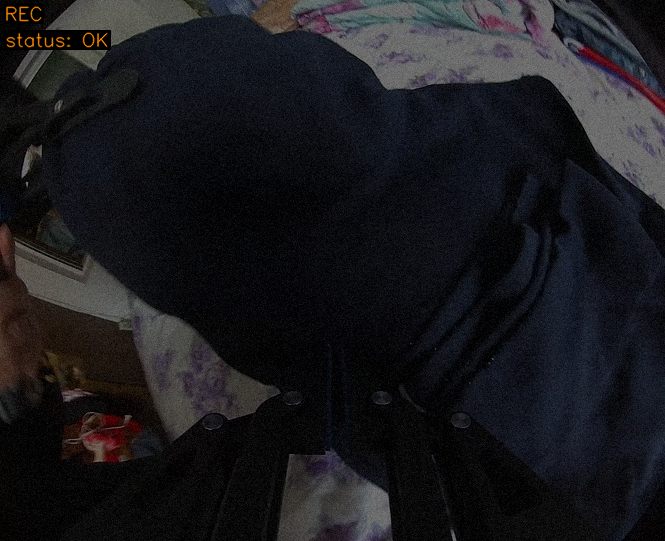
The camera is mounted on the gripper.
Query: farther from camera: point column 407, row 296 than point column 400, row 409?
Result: Yes
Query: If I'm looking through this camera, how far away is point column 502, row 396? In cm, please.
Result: Approximately 7.8 cm
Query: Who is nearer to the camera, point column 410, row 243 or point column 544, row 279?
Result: Point column 544, row 279
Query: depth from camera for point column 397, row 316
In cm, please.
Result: Approximately 11.1 cm
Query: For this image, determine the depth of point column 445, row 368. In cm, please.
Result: Approximately 9.5 cm
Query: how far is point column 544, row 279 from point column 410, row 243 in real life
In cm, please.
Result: Approximately 6.4 cm
